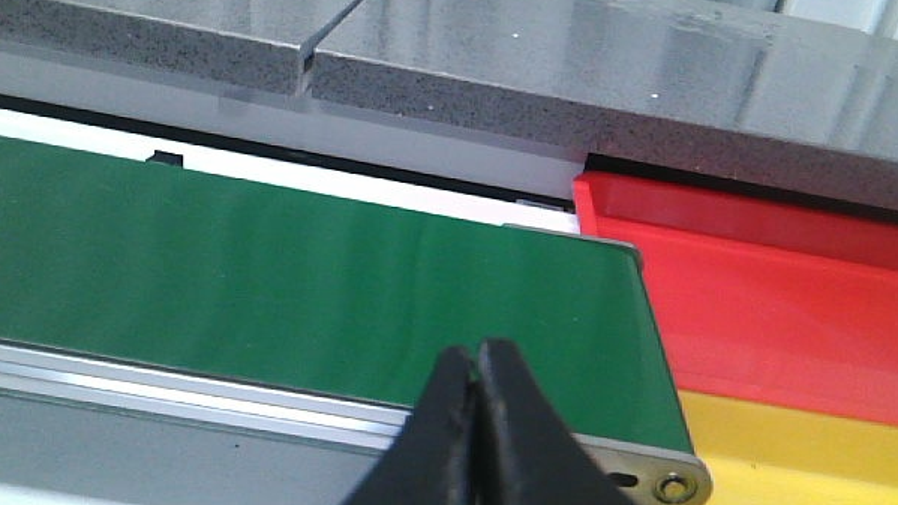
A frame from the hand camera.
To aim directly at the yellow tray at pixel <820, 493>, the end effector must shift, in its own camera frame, down.
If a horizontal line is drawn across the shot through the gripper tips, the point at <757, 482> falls below it.
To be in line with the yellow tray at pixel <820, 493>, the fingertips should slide 160 mm to the right.
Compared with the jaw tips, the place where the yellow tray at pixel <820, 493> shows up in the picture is lower.
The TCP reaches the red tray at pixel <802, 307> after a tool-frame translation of 221 mm to the right, 170 mm down and 337 mm forward.
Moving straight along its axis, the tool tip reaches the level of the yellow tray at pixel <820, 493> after 174 mm.
